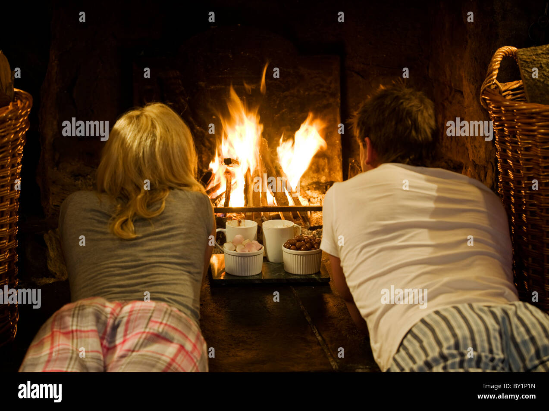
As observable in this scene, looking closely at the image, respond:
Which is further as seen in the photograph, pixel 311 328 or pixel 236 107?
pixel 236 107

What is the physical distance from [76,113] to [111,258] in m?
1.73

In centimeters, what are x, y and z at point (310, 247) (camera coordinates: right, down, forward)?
(15, 17, 221)

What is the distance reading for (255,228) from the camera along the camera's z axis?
2307mm

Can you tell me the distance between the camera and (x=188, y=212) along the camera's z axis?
1.54 m

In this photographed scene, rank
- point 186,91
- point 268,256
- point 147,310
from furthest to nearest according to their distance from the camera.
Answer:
point 186,91
point 268,256
point 147,310

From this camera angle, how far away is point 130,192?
156cm

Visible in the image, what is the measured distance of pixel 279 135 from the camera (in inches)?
125

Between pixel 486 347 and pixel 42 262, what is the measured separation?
2.20 metres

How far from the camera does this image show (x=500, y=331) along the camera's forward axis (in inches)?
47.2

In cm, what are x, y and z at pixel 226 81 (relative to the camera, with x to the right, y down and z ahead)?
(-28, -72, 311)

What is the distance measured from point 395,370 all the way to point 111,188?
937mm

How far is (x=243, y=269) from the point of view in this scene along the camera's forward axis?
223 cm

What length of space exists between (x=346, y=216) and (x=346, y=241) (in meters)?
0.07

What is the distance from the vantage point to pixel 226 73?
3105 mm

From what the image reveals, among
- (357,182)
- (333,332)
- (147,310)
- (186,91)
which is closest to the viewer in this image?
(147,310)

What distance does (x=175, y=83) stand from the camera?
10.0ft

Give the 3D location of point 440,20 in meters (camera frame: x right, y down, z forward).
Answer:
(0.92, -1.03, 2.95)

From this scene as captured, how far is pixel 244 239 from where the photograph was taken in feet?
7.54

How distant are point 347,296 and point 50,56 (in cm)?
208

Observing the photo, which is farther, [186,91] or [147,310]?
[186,91]

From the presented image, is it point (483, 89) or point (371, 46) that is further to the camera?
point (371, 46)

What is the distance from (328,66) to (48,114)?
1.57m
